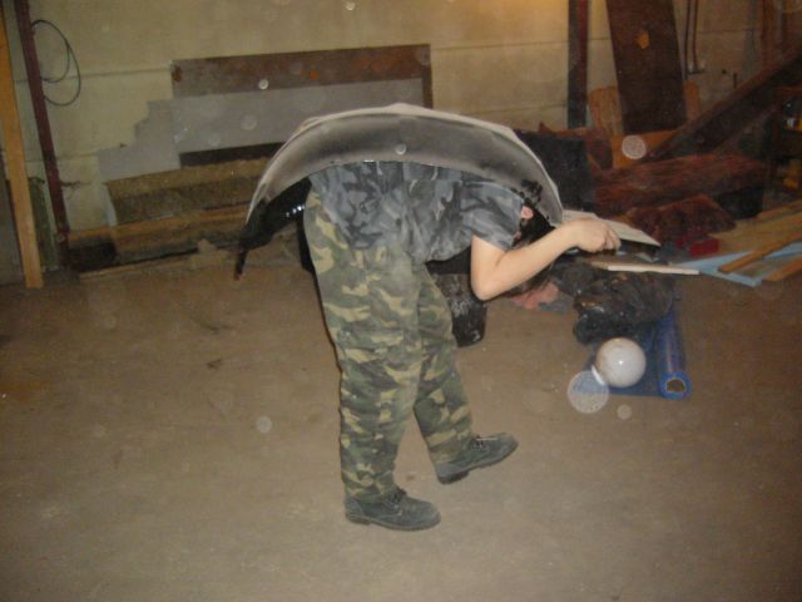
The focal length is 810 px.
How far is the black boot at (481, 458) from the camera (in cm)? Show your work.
Edge pixels: (435, 472), (515, 438)
Actual size: about 28.7 cm
Size in the image = sqrt((515 - 435)^2 + (472 - 438)^2) = 87 px
Distance = focal length * actual size / size in the image = 810 * 28.7 / 87 = 267.2 cm
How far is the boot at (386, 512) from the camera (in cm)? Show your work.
Edge pixels: (344, 510), (439, 511)
Actual size: about 28.6 cm
Size in the image = sqrt((439 - 344)^2 + (511 - 510)^2) = 95 px
Distance = focal length * actual size / size in the image = 810 * 28.6 / 95 = 243.9 cm
